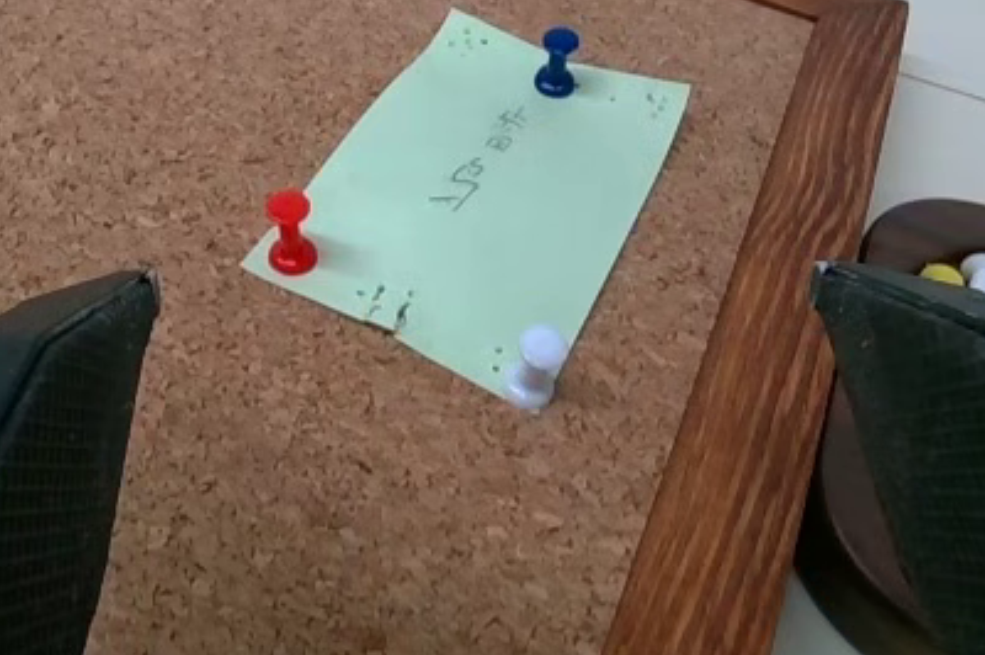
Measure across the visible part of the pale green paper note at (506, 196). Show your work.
Physical size ≈ 5.3 cm
Endpoints: (357, 122), (617, 252)
Size in the image = sqrt((617 - 357)^2 + (252 - 122)^2) = 291 px
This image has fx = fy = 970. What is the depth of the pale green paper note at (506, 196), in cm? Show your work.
Distance from the camera = focal length * physical size / size in the image = 970 * 5.3 / 291 = 17.7 cm
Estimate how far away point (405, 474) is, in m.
0.14
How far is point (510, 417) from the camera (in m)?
0.14
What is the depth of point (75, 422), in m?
0.08
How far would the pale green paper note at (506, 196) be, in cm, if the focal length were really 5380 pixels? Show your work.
Distance from the camera = focal length * physical size / size in the image = 5380 * 5.3 / 291 = 98.0 cm
